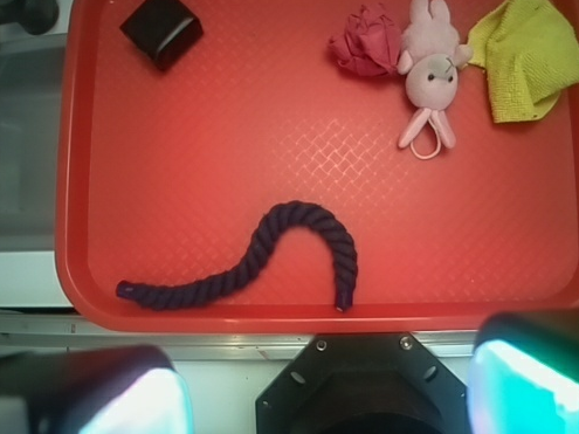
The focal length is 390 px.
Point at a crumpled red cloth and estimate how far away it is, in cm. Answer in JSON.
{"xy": [367, 41], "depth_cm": 25.1}
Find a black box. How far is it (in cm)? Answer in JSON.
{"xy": [160, 26], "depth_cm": 26.4}
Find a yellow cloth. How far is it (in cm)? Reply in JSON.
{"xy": [525, 50], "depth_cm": 26.4}
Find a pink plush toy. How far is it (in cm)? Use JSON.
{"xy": [428, 69], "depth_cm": 25.6}
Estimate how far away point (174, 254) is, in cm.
27.5
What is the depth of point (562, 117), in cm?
28.8
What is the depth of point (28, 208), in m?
0.277
